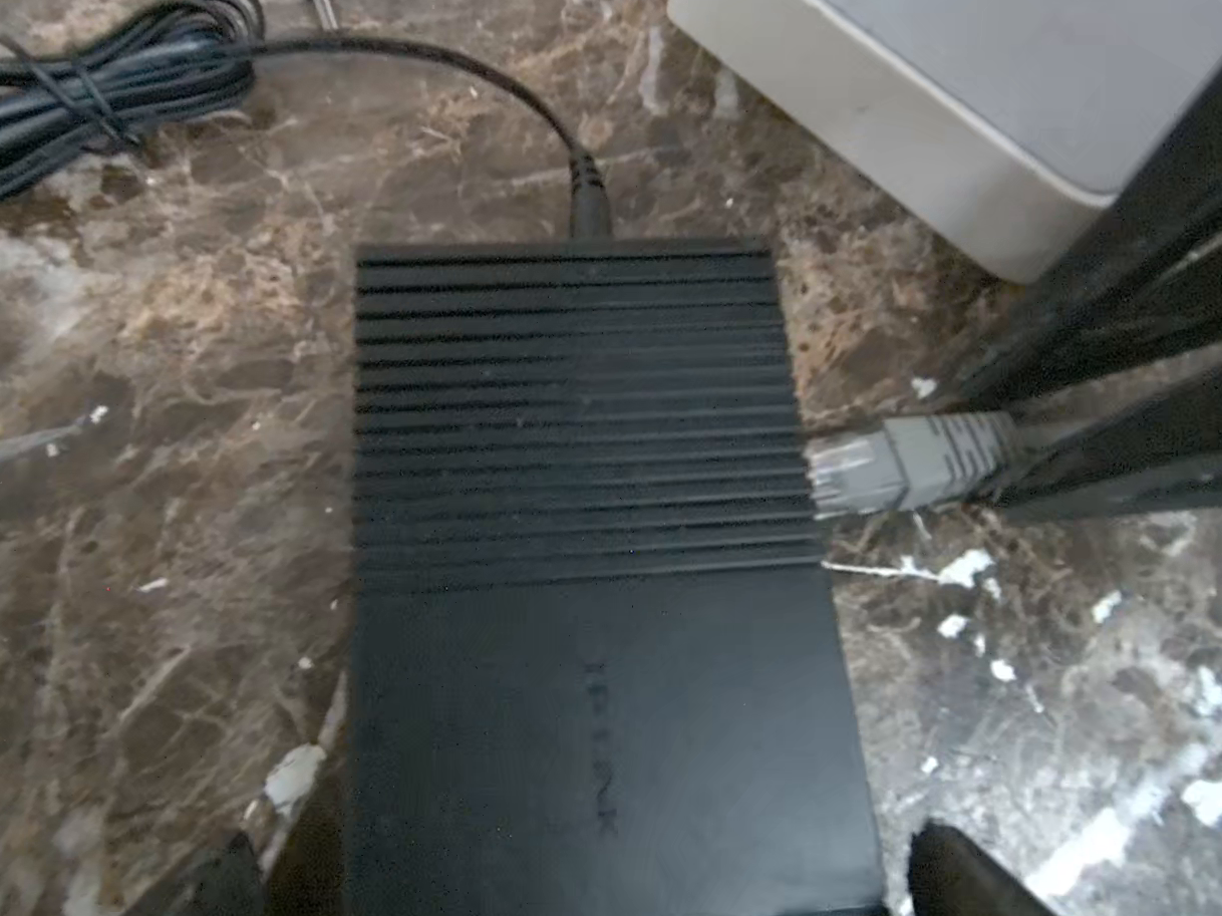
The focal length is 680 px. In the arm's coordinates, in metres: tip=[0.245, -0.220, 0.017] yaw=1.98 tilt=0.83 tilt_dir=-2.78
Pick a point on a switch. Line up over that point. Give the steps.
Switch: pixel (598, 615)
Where the gripper would land: (576, 875)
Offset right in the image ≈ 0.001 m
Offset up in the image ≈ 0.031 m
Image right, in the arm's axes = (cos(yaw), sin(yaw)) = (cos(1.98), sin(1.98)) = (-0.398, 0.917)
Image up, in the arm's axes = (-sin(yaw), cos(yaw)) = (-0.917, -0.398)
Move = offset right × image right + offset up × image up = 0.001 × (-0.398, 0.917) + 0.031 × (-0.917, -0.398) = (-0.029, -0.011) m
Goal = tip + move = (0.245, -0.220) + (-0.029, -0.011) = (0.216, -0.231) m
Length of the move = √((-0.029)² + (-0.011)²) = 0.031 m
Already lined up (within 0.02 m)? 0.031 ≥ 0.02, so no
